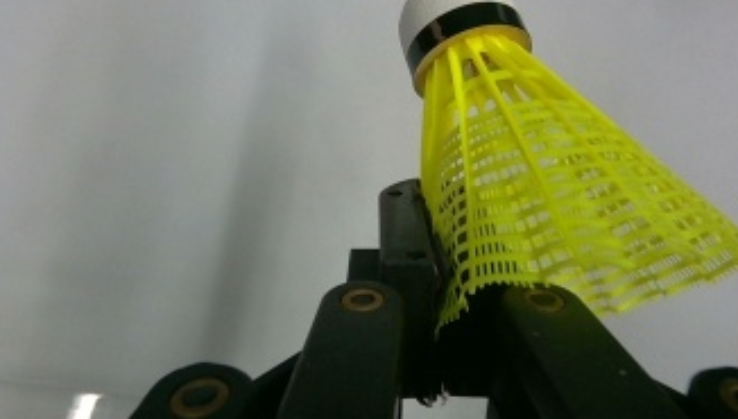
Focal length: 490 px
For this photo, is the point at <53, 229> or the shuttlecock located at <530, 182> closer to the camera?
The shuttlecock located at <530, 182>.

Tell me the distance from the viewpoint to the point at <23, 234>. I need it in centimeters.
The camera is 22.3 cm from the point at <23, 234>.

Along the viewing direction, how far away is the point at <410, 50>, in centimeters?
About 9.9 cm.

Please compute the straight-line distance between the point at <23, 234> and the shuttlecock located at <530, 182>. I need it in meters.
They're about 0.231 m apart.

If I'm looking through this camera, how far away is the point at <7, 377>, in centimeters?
Depth: 21.6 cm.

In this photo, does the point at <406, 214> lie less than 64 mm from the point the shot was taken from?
no

